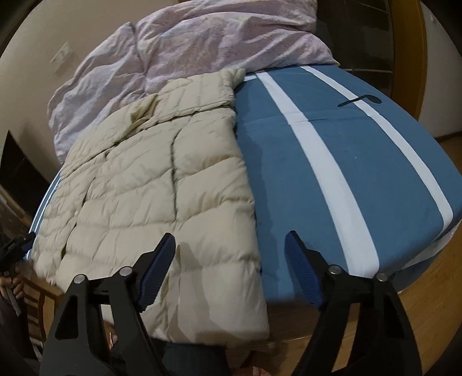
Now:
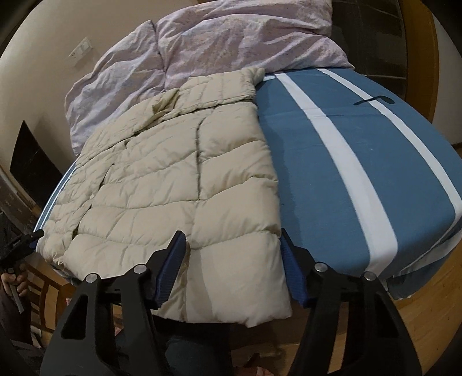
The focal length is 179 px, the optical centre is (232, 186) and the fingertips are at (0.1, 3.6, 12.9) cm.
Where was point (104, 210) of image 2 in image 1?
[88, 229]
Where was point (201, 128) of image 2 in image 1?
[175, 143]
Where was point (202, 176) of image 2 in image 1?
[178, 197]
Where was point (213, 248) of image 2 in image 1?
[190, 275]
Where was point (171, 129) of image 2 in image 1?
[148, 142]
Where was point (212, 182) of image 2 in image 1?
[188, 204]
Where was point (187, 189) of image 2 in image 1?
[164, 210]
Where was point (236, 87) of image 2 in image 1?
[213, 92]
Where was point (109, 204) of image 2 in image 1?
[93, 222]
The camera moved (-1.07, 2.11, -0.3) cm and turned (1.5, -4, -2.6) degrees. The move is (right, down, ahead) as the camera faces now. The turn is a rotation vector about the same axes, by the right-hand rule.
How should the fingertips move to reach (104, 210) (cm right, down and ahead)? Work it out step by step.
Same point in image 1: (88, 229)
Lens distortion: too large to triangulate
Estimated depth ≈ 17.9 cm
Right of the camera ≈ -15.9 cm
Down from the camera ≈ 3.0 cm
From the fingertips = (right, down, depth) − fingertips = (-15.9, 3.0, 17.9) − (0.1, 3.6, 12.9) = (-16.0, -0.6, 5.0) cm
Is that point where the fingertips would close? no
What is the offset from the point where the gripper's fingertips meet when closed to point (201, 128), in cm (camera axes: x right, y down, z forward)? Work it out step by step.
Same point in image 1: (175, 143)
Lens distortion: small
With the camera's turn undone = (175, 143) rotated by (-1.5, 4, 2.6) degrees = (191, 146)
Disparity in y = 146 − 128 = 18 px
Pixels from centre = 146 − 186 = -40 px
Depth = (focal length × move down − pixels from centre × move ahead) ÷ disparity = (179 × 2.11 − (-40) × (-0.3)) ÷ 18 = (377.69 − 12) ÷ 18 = 365.69 ÷ 18 = 20.3 cm
Right of the camera ≈ -3.7 cm
Down from the camera ≈ -7.0 cm
From the fingertips = (right, down, depth) − fingertips = (-3.7, -7.0, 20.3) − (0.1, 3.6, 12.9) = (-3.8, -10.6, 7.4) cm
Is that point where the fingertips would close? no
